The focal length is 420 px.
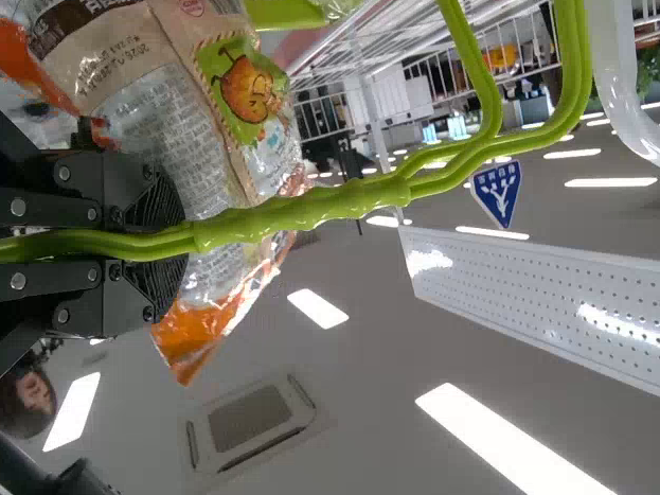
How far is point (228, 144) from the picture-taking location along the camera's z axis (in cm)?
19.2

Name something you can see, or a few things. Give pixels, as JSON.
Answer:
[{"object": "paired handles", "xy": [308, 208]}]

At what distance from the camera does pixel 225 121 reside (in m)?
0.193

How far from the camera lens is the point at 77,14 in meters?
0.171

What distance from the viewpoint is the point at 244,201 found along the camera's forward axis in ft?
0.654

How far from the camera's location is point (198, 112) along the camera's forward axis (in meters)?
0.182

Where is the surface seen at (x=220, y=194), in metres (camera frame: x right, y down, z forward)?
(-0.050, -0.024, 0.189)

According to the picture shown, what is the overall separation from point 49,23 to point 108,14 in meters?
0.026

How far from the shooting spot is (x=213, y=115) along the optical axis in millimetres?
188

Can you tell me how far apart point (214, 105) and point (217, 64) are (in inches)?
0.85

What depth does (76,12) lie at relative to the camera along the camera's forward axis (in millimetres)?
171

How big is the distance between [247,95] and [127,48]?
55 mm

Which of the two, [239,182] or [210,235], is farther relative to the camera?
[239,182]

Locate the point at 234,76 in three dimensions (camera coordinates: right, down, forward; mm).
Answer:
(-46, -83, 199)

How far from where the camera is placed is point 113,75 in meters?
0.171

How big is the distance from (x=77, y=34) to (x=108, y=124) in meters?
0.039
